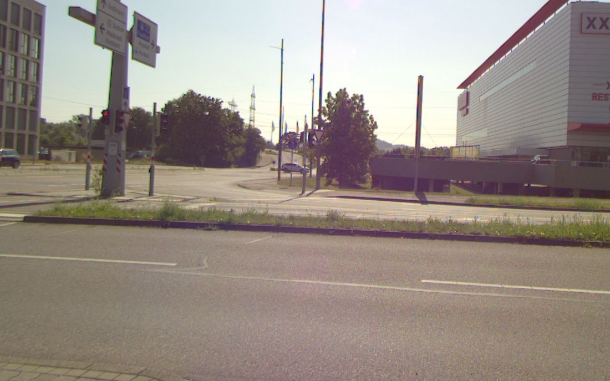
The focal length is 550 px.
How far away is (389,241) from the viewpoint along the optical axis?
933cm

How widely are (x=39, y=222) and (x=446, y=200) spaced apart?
56.0ft

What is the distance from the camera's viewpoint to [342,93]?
144ft

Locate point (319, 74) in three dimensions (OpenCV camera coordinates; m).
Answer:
(0.87, -6.46, 31.15)

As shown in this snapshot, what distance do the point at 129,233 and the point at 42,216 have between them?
2.64m

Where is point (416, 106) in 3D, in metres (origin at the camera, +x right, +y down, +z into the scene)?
(6.01, -4.32, 28.60)

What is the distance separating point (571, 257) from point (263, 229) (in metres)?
5.35

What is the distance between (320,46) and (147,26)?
462 inches

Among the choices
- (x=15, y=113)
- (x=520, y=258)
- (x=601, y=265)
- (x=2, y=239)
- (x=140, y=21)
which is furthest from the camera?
(x=15, y=113)

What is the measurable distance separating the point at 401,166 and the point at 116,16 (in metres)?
23.9

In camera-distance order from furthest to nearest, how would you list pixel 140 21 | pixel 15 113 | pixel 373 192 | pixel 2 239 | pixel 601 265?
pixel 15 113 > pixel 373 192 > pixel 140 21 > pixel 2 239 > pixel 601 265

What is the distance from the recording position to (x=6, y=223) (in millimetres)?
10610

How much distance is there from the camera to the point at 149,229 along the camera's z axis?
401 inches

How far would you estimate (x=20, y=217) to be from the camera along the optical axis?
37.3 feet

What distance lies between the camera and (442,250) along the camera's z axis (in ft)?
27.8

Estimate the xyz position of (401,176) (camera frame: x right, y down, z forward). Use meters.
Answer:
(8.41, -1.20, 46.81)

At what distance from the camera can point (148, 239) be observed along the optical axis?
8.97 meters

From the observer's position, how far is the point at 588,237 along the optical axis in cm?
968

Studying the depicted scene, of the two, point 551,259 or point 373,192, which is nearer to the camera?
point 551,259

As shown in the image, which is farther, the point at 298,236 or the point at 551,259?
the point at 298,236

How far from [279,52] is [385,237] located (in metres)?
38.3

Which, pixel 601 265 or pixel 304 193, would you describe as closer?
pixel 601 265

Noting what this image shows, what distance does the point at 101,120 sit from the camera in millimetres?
20229
